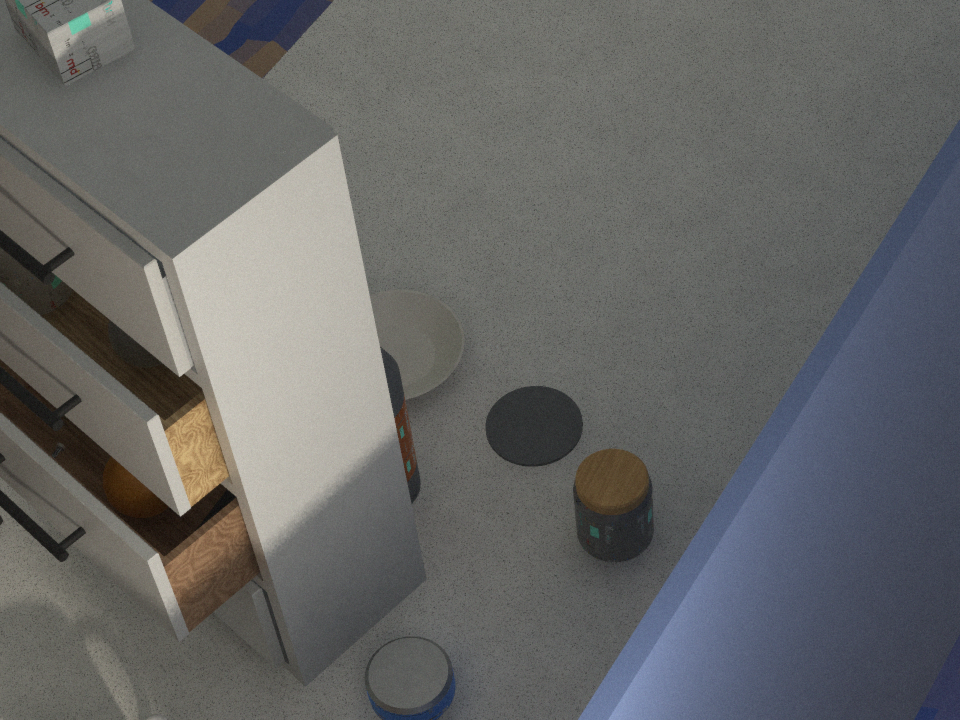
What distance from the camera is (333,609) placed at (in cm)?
195.8

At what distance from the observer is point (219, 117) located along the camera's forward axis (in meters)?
1.590

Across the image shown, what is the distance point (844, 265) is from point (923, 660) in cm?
79.0

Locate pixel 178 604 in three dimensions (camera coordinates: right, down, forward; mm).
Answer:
(-266, 216, 1810)

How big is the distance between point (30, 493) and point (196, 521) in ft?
0.515

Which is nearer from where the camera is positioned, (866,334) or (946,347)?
(866,334)

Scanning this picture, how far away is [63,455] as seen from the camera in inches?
77.95

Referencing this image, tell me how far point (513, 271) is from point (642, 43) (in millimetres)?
392

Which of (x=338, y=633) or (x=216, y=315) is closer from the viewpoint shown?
(x=216, y=315)

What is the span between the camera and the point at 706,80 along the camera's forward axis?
2.467 m

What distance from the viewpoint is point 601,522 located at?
199.7cm

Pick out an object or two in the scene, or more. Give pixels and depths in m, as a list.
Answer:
- can (410,680): 1.954 m
- jar (613,505): 1.981 m

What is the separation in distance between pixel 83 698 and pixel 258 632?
0.201 metres

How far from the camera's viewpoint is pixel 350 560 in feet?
6.336

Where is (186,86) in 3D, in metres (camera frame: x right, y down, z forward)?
(-0.231, -0.215, 1.615)

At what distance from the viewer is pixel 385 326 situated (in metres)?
2.267

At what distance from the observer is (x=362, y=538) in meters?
1.925

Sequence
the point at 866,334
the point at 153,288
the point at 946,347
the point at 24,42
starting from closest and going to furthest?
the point at 153,288
the point at 24,42
the point at 866,334
the point at 946,347
